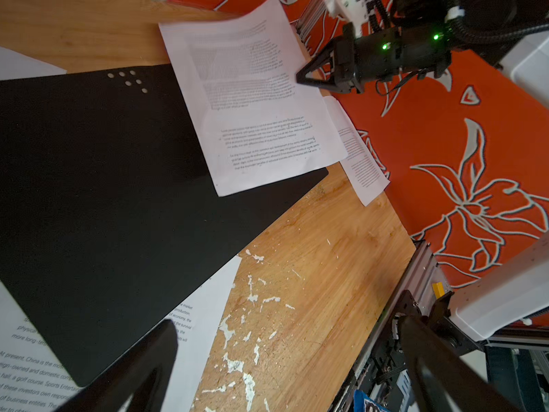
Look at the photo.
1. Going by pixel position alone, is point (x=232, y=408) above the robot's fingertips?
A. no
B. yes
A
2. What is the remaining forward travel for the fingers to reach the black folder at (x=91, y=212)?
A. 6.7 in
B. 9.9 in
A
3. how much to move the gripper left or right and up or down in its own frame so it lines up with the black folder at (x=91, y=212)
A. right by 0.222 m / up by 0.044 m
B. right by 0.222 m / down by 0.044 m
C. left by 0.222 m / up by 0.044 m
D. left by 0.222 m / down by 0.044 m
D
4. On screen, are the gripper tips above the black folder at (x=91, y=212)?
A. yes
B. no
B
